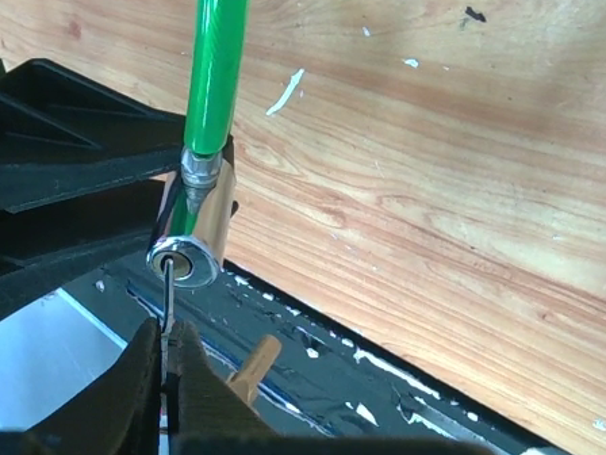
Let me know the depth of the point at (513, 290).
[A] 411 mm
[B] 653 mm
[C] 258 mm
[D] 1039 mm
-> C
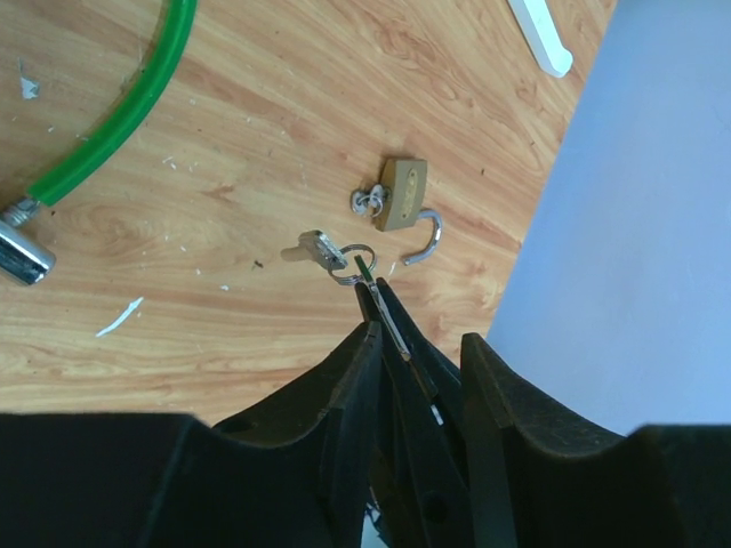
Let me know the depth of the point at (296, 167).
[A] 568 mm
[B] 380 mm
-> B
